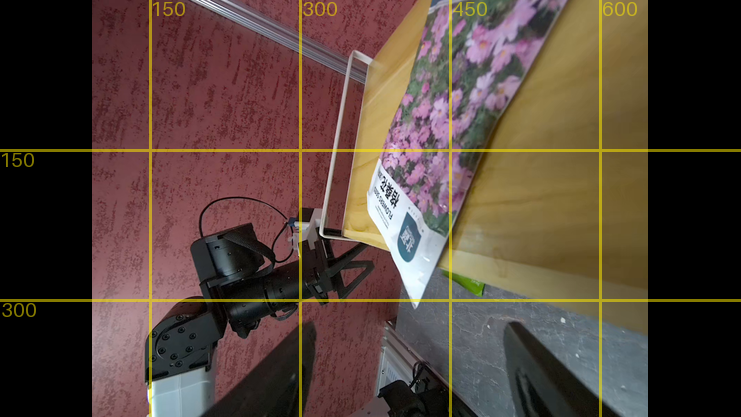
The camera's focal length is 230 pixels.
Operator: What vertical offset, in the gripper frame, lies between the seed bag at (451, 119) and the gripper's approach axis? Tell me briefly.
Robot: Target offset 7.1 cm up.
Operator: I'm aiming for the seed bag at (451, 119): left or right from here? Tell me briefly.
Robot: Right!
